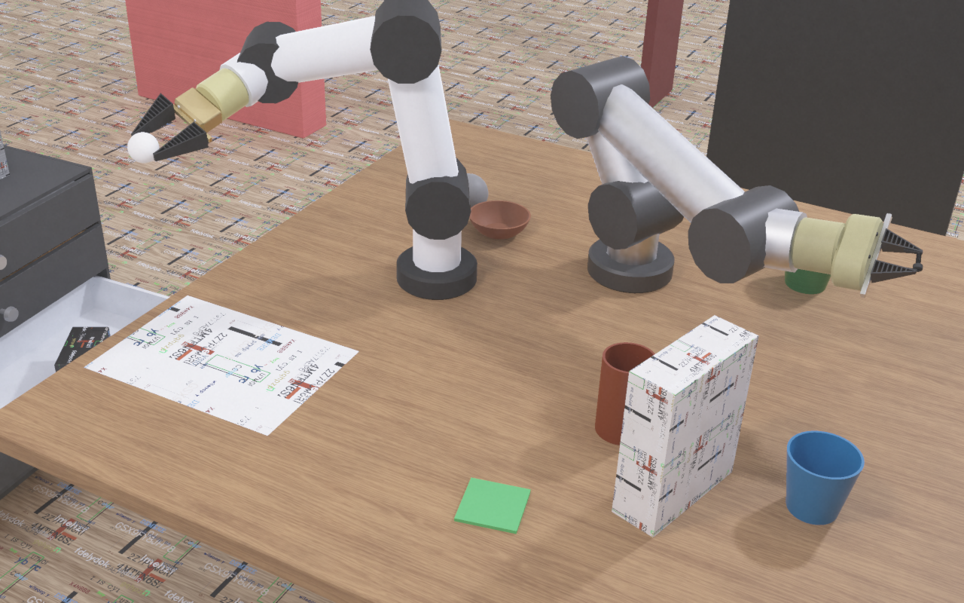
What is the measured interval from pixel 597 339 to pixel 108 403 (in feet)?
2.170

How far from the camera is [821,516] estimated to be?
1235 millimetres

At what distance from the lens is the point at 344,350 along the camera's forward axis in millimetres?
1510

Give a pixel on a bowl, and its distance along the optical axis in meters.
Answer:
(499, 218), 1.840 meters

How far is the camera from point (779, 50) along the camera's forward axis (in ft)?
9.129

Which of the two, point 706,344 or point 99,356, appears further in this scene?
point 99,356

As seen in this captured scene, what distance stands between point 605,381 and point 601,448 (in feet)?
0.284

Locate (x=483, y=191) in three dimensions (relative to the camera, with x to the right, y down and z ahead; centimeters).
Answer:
(0.2, -18.4, 184.0)

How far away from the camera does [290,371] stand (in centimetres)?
146.6

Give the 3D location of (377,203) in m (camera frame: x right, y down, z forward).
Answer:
(-0.180, -0.170, 1.895)

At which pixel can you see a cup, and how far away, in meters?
(816, 490), 1.210 meters

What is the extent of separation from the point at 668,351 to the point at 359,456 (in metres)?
0.398

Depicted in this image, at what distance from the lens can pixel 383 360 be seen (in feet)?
4.900

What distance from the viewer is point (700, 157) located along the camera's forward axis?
1.480 metres

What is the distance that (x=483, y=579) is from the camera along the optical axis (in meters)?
1.159

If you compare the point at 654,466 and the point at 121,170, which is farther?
the point at 121,170

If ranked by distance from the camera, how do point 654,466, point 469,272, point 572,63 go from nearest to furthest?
1. point 654,466
2. point 469,272
3. point 572,63

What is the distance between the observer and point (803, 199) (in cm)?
293.3

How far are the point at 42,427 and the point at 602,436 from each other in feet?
2.261
